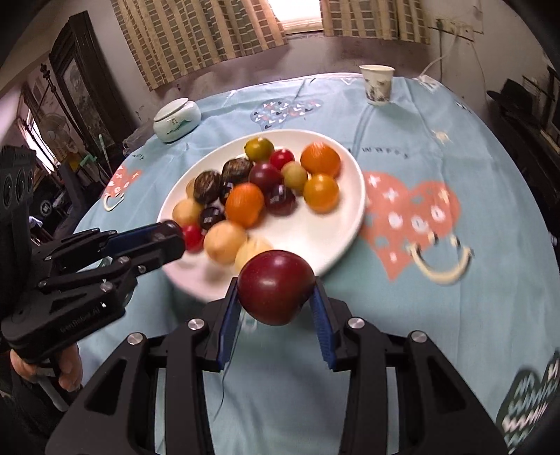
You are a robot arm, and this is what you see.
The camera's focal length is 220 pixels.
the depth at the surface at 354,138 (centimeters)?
30.1 centimeters
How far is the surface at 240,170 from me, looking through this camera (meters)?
0.273 meters
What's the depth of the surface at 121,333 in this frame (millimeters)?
201 millimeters
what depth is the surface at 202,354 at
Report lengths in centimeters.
6.3 centimeters
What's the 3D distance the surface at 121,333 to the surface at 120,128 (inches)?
64.7 inches
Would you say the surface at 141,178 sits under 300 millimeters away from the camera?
no
